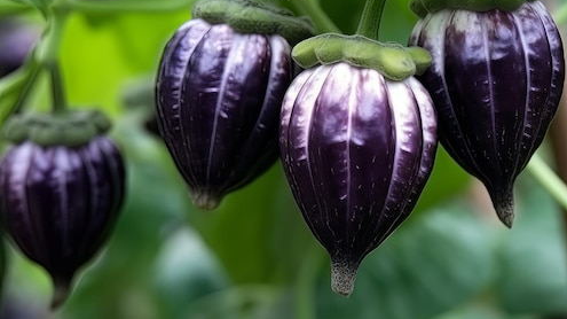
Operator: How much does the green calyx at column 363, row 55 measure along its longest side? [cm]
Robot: 4.9
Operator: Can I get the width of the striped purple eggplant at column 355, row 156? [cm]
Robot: 5.2
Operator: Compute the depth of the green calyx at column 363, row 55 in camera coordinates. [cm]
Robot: 54.0
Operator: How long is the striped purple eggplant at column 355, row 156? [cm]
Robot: 7.9
